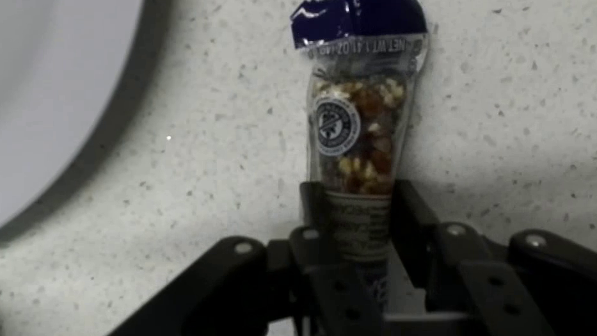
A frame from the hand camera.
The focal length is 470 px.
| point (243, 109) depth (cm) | 17.3 |
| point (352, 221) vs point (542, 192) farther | point (542, 192) |
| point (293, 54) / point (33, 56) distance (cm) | 9.1 |
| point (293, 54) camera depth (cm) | 16.9 |
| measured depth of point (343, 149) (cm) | 15.2 |
